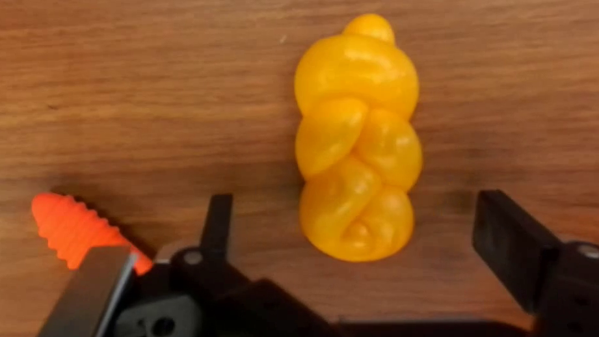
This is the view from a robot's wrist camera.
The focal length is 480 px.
* **the plastic bread at column 359, row 142 to the spot at column 174, row 86 straight line:** 7 cm
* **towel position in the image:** Can't see any towel
